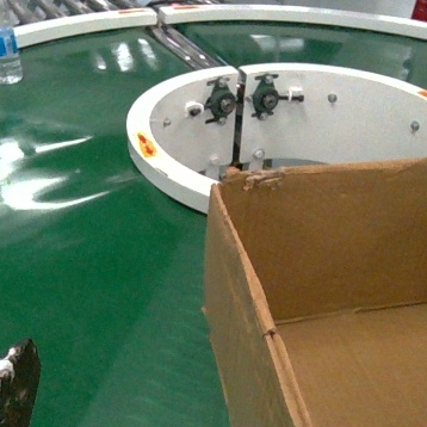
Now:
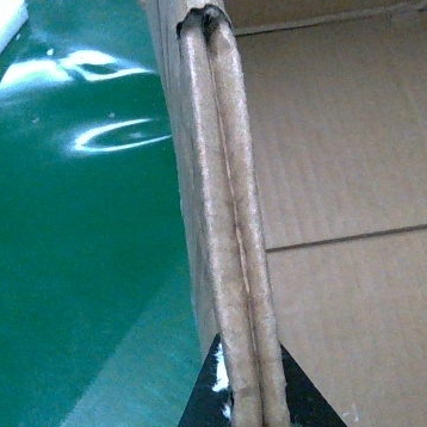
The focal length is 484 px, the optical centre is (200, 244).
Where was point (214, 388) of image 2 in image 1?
on the gripper
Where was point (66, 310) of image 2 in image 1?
[63, 330]
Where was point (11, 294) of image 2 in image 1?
[8, 323]
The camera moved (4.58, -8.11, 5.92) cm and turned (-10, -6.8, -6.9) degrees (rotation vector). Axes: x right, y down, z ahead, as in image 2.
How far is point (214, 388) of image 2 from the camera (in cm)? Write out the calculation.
In image 1: it moves with the camera, so can't triangulate
Estimated depth: about 7.4 cm
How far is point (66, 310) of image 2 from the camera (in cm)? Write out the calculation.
In image 1: (63, 330)
Lens distortion: small
Without the rotation = (63, 330) rotated by (10, 6.8, 6.9) degrees = (121, 231)
Shift in y = 231 - 310 = -79 px
Pixels from centre = 231 - 244 = -13 px
Depth = (focal length * move down - pixels from centre * move ahead) / shift = (484 * (-8.11) - (-13) * 5.92) / (-79) = (-3925.24 - (-76.96)) / (-79) = -3848.28 / (-79) = 48.7 cm
